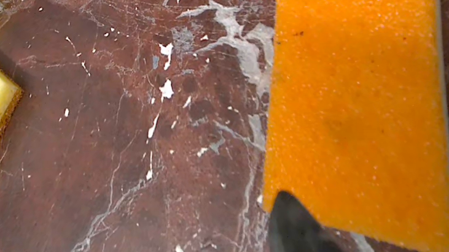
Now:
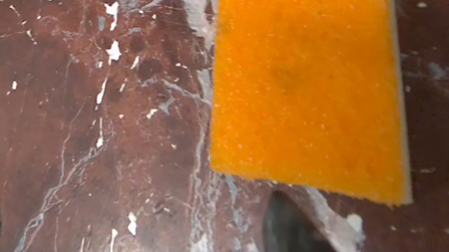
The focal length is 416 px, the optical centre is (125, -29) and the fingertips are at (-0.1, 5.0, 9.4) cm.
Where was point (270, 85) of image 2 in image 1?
[322, 134]
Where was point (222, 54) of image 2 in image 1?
[276, 101]
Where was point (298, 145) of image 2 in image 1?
[349, 193]
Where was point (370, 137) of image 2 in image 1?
[420, 191]
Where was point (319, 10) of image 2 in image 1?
[371, 69]
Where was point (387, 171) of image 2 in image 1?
[436, 225]
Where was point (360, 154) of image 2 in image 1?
[410, 207]
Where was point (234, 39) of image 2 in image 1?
[289, 88]
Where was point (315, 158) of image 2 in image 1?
[366, 207]
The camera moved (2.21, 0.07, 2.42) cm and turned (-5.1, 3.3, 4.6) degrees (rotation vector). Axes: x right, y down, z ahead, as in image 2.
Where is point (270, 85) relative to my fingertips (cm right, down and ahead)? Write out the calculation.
Same point in image 1: (322, 134)
Lens distortion: small
With the camera's turn undone = (322, 134) rotated by (5.1, -3.3, -4.6) degrees = (299, 75)
Parallax in x = 299 − 270 = 29 px
Pixels from centre = 299 − 125 = 174 px
Depth = (focal length × move right − pixels from centre × move ahead) ÷ parallax = (416 × 2.21 − 174 × 2.42) ÷ 29 = (919.36 − 421.08) ÷ 29 = 498.28 ÷ 29 = 17.2 cm
Right of the camera ≈ 6.0 cm
Down from the camera ≈ 4.4 cm
From the fingertips = (right, down, depth) − fingertips = (6.0, 4.4, 17.2) − (-0.1, 5.0, 9.4) = (6.1, -0.6, 7.8) cm
If I closed now, would that point be between the fingertips? no
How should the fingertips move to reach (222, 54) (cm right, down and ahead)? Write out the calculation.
Same point in image 1: (276, 101)
Lens distortion: small
With the camera's turn undone = (276, 101) rotated by (5.1, -3.3, -4.6) degrees = (254, 48)
Parallax in x = 254 − 222 = 32 px
Pixels from centre = 254 − 125 = 129 px
Depth = (focal length × move right − pixels from centre × move ahead) ÷ parallax = (416 × 2.21 − 129 × 2.42) ÷ 32 = (919.36 − 312.18) ÷ 32 = 607.18 ÷ 32 = 19.0 cm
Right of the camera ≈ 4.4 cm
Down from the camera ≈ 3.5 cm
From the fingertips = (right, down, depth) − fingertips = (4.4, 3.5, 19.0) − (-0.1, 5.0, 9.4) = (4.5, -1.5, 9.6) cm
If I closed now, would that point be between the fingertips? no
